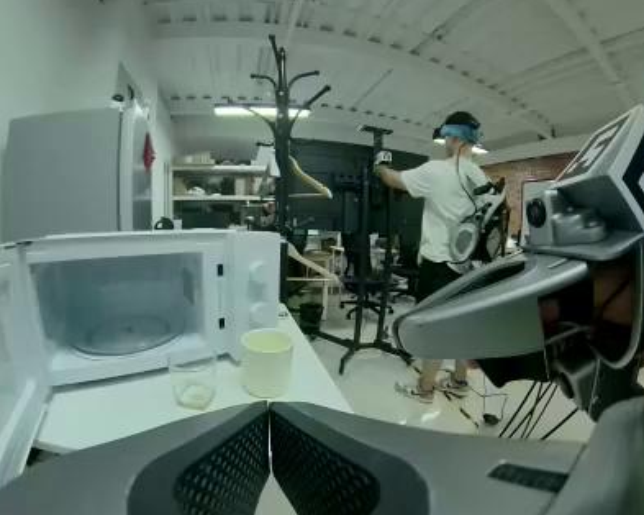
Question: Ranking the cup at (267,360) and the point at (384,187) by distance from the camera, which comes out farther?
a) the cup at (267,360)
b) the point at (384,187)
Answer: b)

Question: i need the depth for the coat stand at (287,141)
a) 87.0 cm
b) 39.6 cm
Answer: a)

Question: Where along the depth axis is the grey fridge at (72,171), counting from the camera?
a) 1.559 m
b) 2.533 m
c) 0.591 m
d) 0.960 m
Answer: c)

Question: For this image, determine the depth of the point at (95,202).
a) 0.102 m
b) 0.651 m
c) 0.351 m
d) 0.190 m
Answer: b)

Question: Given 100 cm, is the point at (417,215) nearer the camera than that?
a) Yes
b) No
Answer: b)

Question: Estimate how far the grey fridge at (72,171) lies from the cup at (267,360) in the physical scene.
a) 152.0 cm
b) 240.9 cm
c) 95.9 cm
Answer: c)

